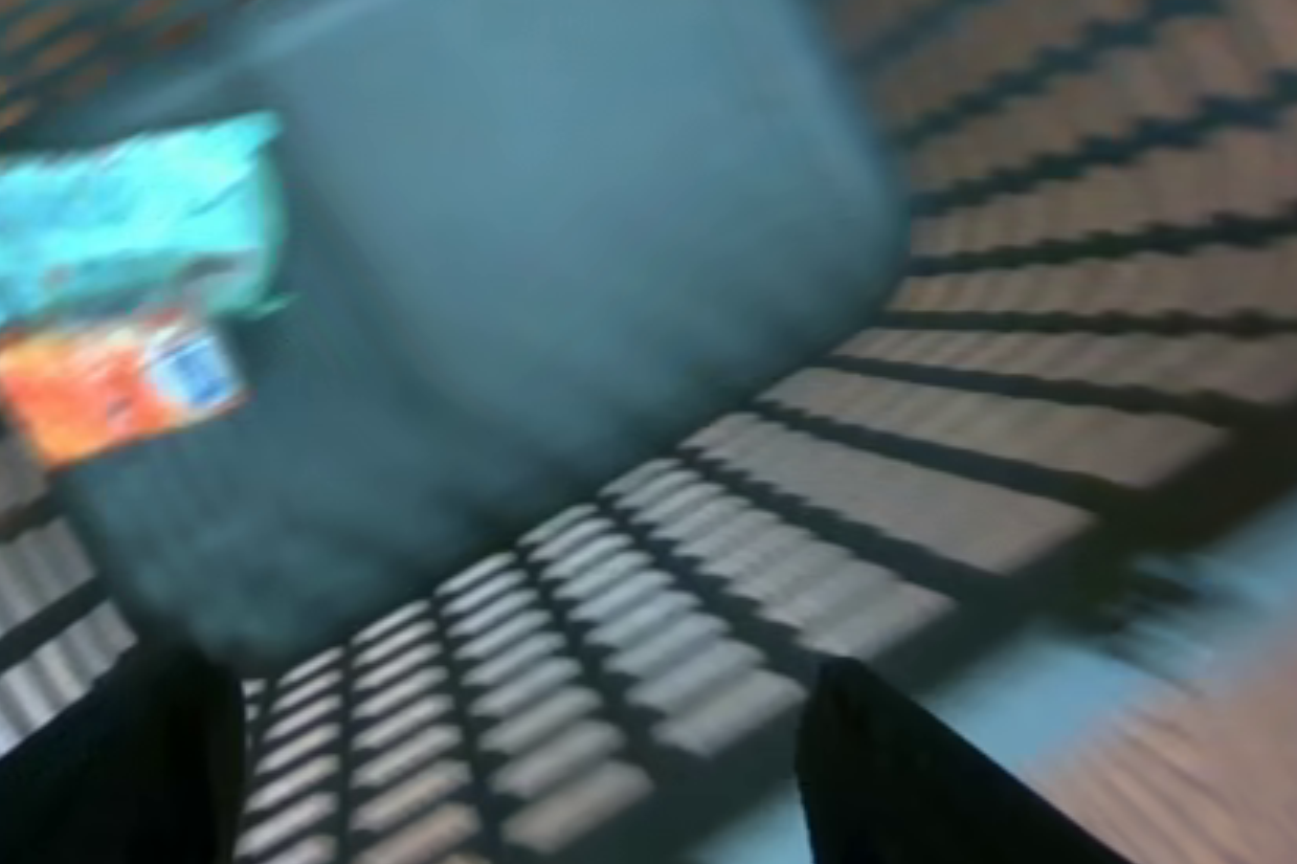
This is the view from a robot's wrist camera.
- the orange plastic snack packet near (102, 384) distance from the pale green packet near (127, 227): 60mm
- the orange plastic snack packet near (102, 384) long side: 75mm
